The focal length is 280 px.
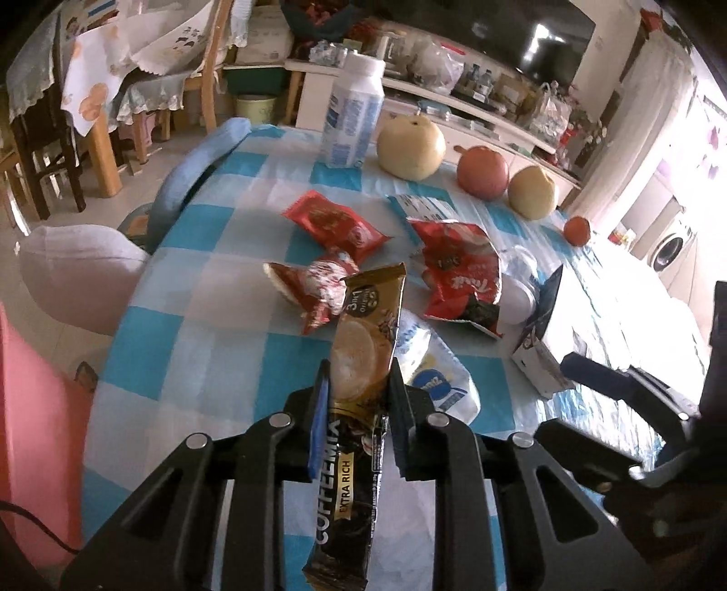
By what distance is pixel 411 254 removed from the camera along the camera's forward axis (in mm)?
212

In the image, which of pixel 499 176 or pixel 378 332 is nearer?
pixel 378 332

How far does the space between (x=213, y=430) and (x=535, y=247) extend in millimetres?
378

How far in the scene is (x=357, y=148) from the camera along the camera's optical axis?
0.921 ft

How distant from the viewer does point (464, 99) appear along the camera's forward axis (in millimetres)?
1033

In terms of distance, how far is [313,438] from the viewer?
7.4 cm

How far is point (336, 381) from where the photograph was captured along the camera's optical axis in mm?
106

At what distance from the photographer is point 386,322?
0.113m

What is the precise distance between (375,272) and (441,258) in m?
0.093

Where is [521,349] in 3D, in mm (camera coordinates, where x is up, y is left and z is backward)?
(-40, -121, -180)

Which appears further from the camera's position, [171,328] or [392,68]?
[392,68]

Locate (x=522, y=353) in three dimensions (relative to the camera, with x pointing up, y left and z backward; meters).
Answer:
(-0.042, -0.121, -0.178)

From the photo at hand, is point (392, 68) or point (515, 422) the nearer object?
point (515, 422)

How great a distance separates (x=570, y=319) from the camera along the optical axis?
18.6 cm

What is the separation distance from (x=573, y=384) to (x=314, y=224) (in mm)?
226

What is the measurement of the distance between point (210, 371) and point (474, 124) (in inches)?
59.06

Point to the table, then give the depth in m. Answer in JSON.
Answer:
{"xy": [218, 328], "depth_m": 0.153}

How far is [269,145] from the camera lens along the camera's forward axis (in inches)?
11.99
